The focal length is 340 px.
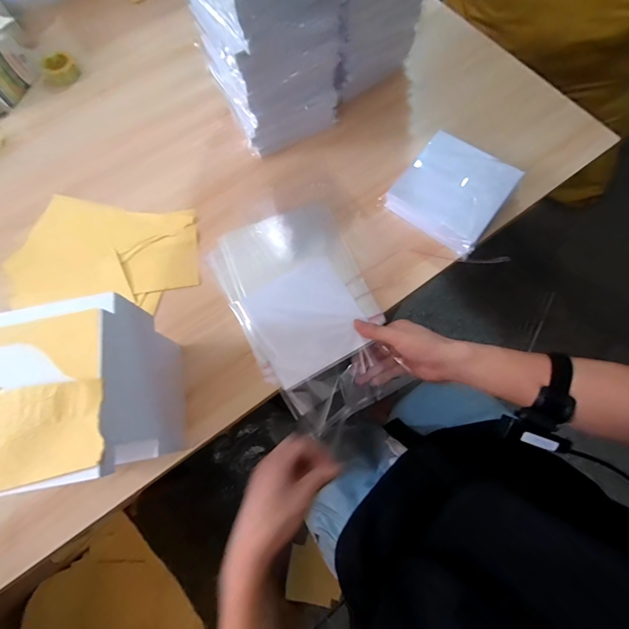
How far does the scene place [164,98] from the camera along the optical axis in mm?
584

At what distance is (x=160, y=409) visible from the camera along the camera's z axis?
0.405m

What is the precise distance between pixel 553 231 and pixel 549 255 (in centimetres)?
10.2

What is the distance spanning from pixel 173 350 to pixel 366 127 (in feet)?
1.715

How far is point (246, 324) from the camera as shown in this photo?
0.503 meters

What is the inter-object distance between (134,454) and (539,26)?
1541 millimetres

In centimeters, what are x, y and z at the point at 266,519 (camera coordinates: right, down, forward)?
(-4.8, 20.7, 34.4)

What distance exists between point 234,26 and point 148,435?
47.3 cm

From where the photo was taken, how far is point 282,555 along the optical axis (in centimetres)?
114.8

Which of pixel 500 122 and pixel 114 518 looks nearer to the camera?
pixel 500 122

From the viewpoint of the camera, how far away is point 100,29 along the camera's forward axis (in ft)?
2.480

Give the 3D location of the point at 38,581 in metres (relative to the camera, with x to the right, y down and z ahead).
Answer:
(-0.681, 0.659, 0.836)

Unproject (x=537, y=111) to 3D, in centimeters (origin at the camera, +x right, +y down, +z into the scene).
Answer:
(42.9, -39.0, 65.2)

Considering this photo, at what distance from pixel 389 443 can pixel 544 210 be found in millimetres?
1423

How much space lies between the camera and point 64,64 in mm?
679

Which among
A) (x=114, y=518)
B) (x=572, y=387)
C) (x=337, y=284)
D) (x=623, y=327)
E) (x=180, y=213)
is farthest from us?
(x=623, y=327)

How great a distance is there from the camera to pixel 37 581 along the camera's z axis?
83.5cm

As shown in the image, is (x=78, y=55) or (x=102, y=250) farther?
(x=78, y=55)

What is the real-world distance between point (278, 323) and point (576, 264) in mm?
1376

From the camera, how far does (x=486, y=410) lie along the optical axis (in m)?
0.540

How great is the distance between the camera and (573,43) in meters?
1.025

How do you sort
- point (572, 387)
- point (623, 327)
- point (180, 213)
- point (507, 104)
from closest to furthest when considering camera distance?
point (572, 387) < point (180, 213) < point (507, 104) < point (623, 327)

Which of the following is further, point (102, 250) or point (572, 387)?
point (102, 250)
